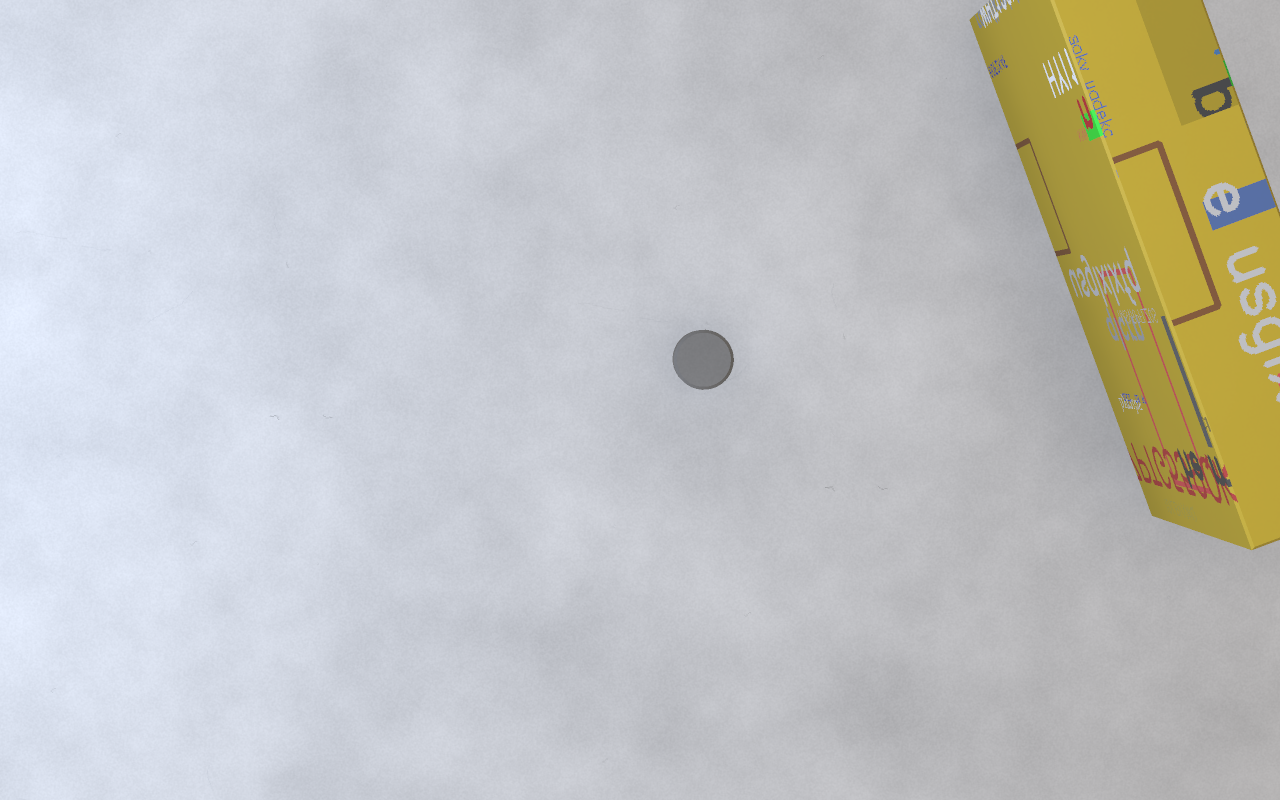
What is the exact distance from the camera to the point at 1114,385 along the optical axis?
572mm

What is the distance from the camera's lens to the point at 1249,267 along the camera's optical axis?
0.488m

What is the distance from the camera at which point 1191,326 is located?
48.8 cm

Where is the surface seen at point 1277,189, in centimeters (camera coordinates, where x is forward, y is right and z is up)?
(58.5, 21.2, 7.0)

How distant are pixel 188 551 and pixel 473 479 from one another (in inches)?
3.89

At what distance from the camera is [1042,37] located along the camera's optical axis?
50.7 cm

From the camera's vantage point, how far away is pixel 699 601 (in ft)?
1.934

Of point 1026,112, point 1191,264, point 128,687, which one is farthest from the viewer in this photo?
point 128,687

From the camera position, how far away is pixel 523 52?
1.914ft

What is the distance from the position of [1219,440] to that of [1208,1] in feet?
0.568

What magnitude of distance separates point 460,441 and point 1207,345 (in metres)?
0.241

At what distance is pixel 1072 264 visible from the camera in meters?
0.568

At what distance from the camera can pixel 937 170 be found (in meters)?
0.585

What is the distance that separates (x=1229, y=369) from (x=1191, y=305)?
0.021m

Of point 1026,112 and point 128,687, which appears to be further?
point 128,687

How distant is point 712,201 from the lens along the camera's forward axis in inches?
23.03

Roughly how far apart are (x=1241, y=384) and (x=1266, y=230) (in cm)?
4.3

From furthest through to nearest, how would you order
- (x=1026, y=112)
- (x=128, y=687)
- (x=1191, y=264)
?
(x=128, y=687) → (x=1026, y=112) → (x=1191, y=264)

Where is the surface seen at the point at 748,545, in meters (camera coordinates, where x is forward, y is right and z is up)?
(0.589, 0.036, -0.049)

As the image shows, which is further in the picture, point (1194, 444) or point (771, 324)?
point (771, 324)

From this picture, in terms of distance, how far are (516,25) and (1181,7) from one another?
0.215 m

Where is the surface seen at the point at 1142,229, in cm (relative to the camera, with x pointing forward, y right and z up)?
(48.7, 13.9, 4.7)
